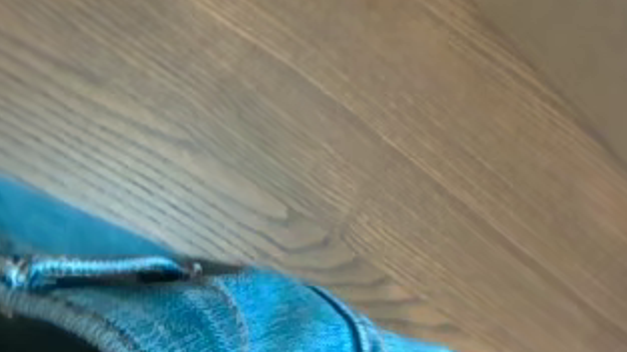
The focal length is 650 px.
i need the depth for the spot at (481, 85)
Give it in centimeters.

57.7 cm, roughly.

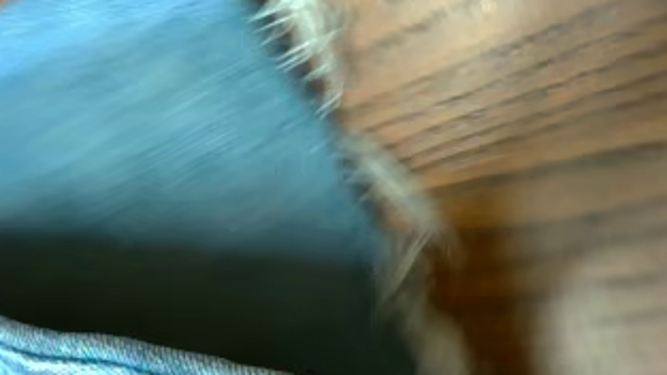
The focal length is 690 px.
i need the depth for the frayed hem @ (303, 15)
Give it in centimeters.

14.2 cm, roughly.

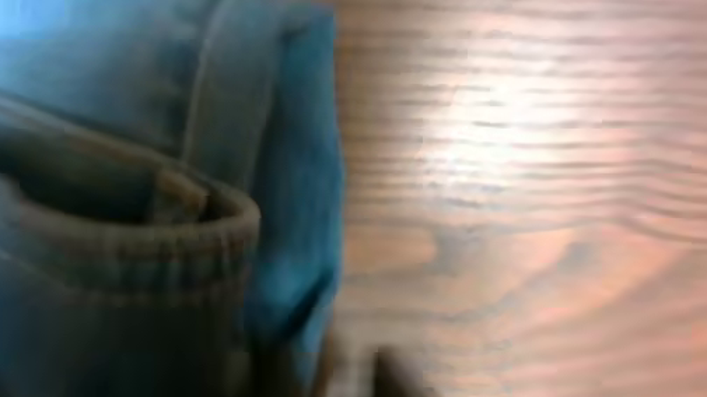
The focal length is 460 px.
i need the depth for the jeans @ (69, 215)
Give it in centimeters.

13.3 cm, roughly.

